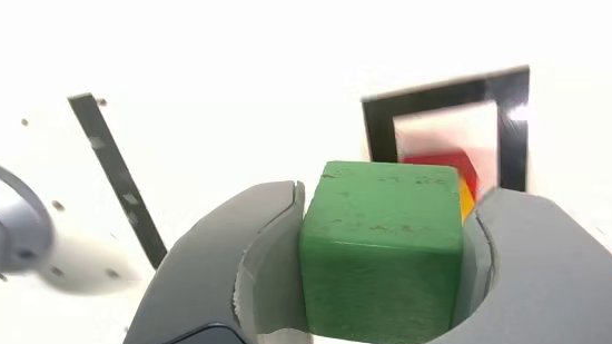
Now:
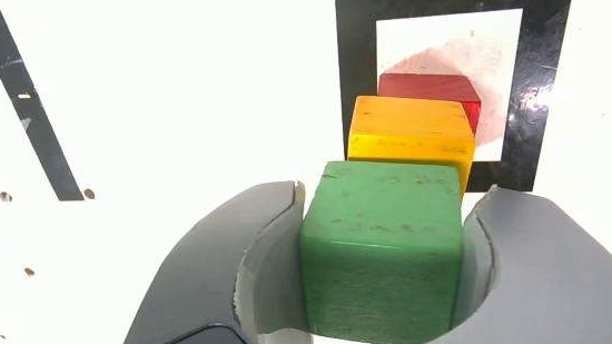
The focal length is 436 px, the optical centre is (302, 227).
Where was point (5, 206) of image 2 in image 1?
[104, 277]
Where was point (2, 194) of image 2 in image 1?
[103, 268]
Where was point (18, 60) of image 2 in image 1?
[122, 169]
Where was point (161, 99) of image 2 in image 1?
[234, 186]
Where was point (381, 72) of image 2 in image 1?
[400, 155]
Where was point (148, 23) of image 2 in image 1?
[223, 136]
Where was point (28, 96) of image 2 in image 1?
[128, 193]
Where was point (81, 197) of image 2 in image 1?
hidden
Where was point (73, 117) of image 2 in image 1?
[164, 205]
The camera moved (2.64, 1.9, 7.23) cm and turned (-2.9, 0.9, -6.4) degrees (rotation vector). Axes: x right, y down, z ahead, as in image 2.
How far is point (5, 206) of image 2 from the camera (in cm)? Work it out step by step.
Same point in image 1: (104, 277)
Lens distortion: small
With the camera's turn undone = (104, 277) rotated by (2.9, -0.9, 6.4) degrees = (93, 232)
Shift in x = 93 − 5 = 88 px
Pixels from centre = 93 − 302 = -209 px
Depth = (focal length × move right − pixels from centre × move ahead) ÷ shift = (436 × 2.64 − (-209) × 7.23) ÷ 88 = (1151.04 − (-1511.07)) ÷ 88 = 2662.11 ÷ 88 = 30.3 cm
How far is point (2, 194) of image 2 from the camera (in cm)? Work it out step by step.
Same point in image 1: (103, 268)
Lens distortion: small
With the camera's turn undone = (103, 268) rotated by (2.9, -0.9, 6.4) degrees = (93, 223)
Shift in x = 93 − 2 = 91 px
Pixels from centre = 93 − 302 = -209 px
Depth = (focal length × move right − pixels from centre × move ahead) ÷ shift = (436 × 2.64 − (-209) × 7.23) ÷ 91 = (1151.04 − (-1511.07)) ÷ 91 = 2662.11 ÷ 91 = 29.3 cm
